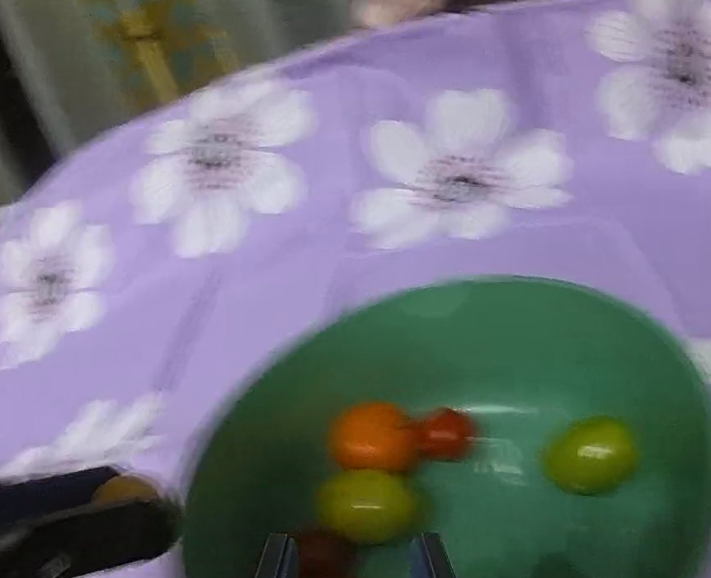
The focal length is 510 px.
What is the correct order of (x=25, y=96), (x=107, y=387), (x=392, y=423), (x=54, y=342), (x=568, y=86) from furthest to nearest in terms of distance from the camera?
(x=25, y=96), (x=54, y=342), (x=568, y=86), (x=107, y=387), (x=392, y=423)

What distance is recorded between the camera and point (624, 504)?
180mm

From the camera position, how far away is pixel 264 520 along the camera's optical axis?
21.2 cm

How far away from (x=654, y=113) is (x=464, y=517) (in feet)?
1.654

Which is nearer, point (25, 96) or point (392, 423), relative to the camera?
point (392, 423)

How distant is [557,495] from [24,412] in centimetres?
55.1

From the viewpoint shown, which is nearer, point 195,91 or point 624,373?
point 624,373

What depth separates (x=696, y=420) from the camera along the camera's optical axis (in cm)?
13.7

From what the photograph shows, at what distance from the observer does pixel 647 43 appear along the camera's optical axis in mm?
449

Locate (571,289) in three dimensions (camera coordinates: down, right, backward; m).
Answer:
(-0.004, 0.095, -0.212)

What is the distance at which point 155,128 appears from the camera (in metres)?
0.651

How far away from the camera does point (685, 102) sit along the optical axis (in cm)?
45.7

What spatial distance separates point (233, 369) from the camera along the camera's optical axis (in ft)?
1.271

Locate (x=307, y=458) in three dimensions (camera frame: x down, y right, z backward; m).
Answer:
(0.085, -0.025, -0.246)

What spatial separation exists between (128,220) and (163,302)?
15.0 cm

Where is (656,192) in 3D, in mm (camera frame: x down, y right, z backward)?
(-118, 305, -457)

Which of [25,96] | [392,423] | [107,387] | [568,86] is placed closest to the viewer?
[392,423]

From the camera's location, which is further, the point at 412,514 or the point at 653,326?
the point at 412,514

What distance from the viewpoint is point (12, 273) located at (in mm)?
674

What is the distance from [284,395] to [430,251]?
249 mm

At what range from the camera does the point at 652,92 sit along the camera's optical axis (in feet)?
1.555

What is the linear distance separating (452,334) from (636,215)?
0.288 metres

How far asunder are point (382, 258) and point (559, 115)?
0.284 meters
